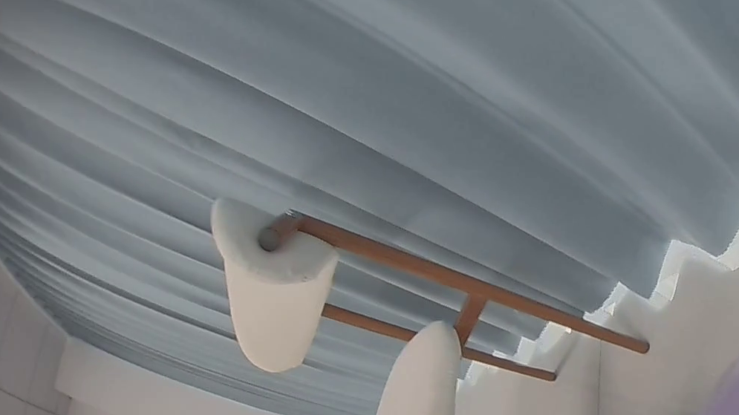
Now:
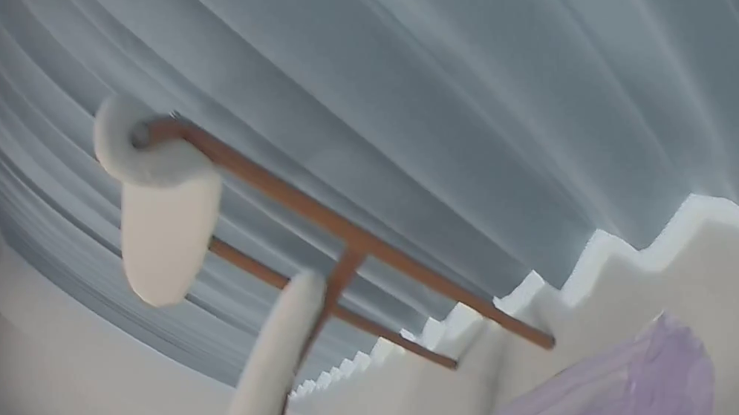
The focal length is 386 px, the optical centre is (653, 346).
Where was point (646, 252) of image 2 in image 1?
[722, 256]
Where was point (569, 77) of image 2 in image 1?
[640, 120]
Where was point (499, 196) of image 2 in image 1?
[586, 227]
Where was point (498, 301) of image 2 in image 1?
[589, 315]
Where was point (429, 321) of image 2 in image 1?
[522, 340]
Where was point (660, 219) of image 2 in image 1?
[731, 226]
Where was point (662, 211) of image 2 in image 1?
[732, 219]
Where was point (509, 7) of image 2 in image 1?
[580, 69]
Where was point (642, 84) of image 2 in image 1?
[703, 115]
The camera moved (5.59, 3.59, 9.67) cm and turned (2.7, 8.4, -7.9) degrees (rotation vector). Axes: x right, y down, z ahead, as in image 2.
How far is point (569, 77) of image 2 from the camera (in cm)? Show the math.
Match in image 1: (640, 120)
Lens distortion: too large to triangulate
Depth ~ 42.9 cm
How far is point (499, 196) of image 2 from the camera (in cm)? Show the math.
Match in image 1: (586, 227)
Lens distortion: too large to triangulate
Depth ~ 57.5 cm
